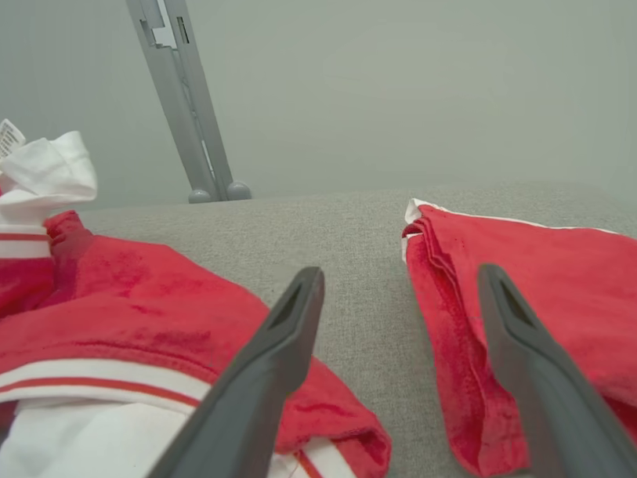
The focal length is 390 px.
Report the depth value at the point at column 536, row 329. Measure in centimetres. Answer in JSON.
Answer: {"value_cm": 7.6}
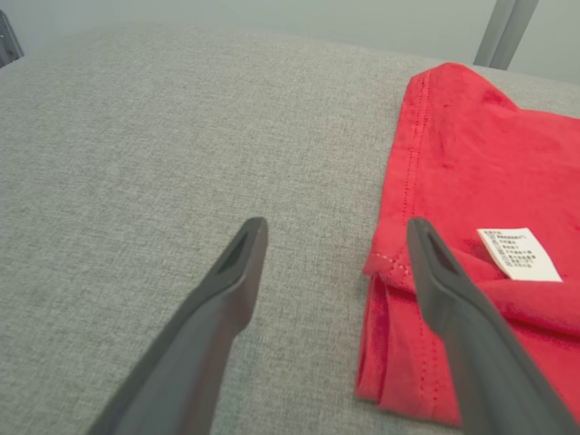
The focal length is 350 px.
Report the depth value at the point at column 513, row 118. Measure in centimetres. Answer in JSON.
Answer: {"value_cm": 21.4}
